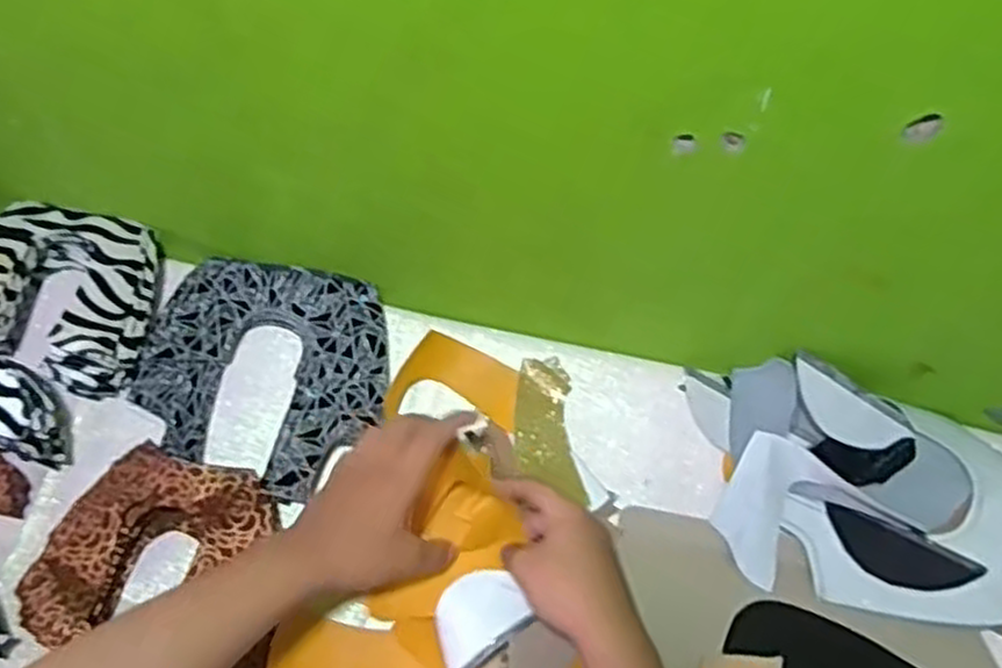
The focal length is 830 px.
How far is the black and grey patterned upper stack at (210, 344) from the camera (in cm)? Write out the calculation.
Edges: (157, 317), (380, 418)
Real size ≈ 19.2 cm
Size in the image = √((380 - 157)² + (418 - 317)²) = 245 px
Distance from the camera = focal length · real size / size in the image = 830 · 19.2 / 245 = 65.0 cm
